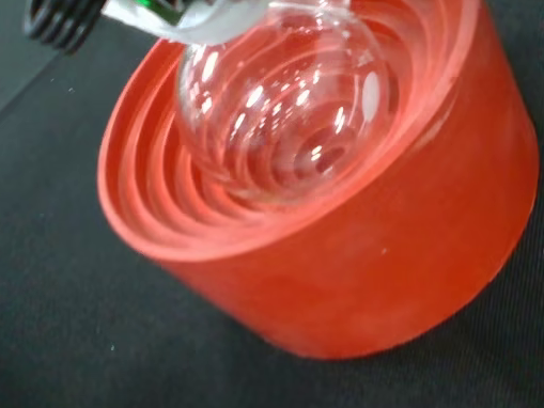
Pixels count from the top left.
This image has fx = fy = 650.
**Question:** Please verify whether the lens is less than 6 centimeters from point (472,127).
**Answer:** no

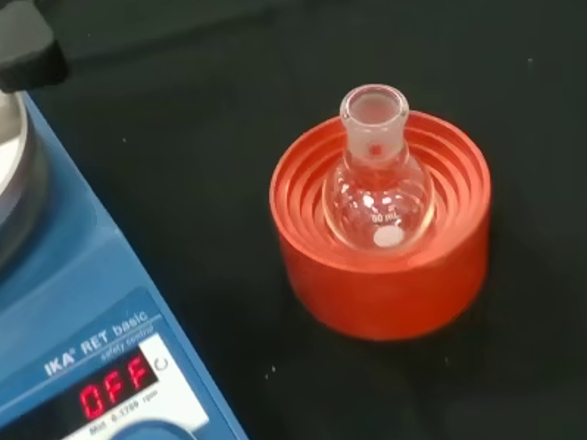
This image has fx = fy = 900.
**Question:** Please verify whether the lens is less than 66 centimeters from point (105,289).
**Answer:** yes

